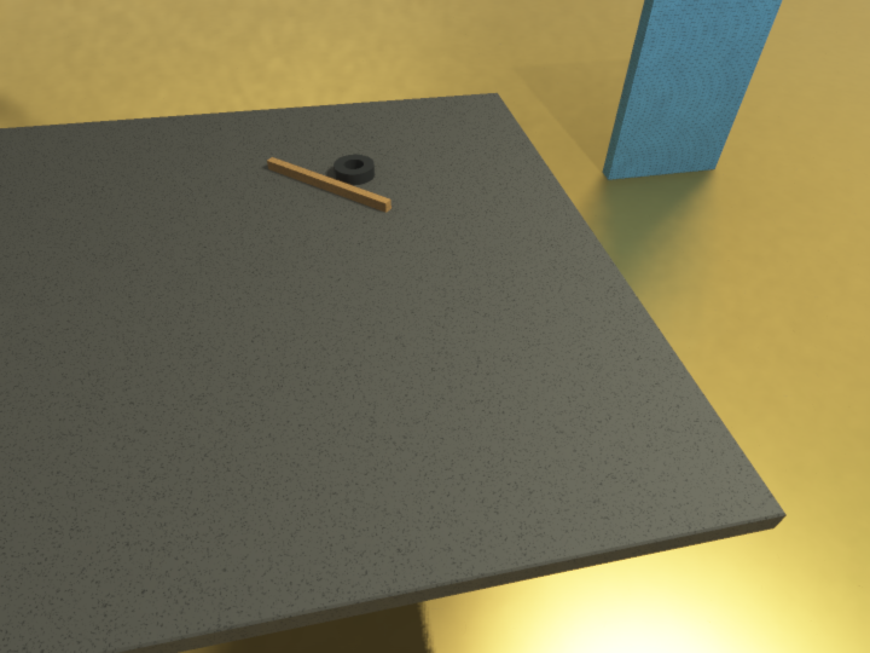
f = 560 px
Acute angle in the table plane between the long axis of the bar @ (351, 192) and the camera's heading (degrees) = 59
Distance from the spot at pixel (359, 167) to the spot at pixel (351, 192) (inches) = 4
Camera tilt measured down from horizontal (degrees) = 45
